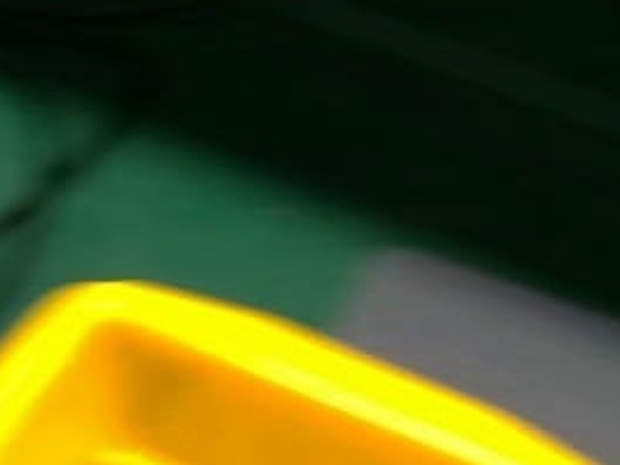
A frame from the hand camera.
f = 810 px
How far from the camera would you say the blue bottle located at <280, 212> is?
not in view

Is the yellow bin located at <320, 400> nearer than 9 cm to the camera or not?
no

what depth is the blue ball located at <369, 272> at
not in frame

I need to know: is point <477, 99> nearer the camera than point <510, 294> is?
no

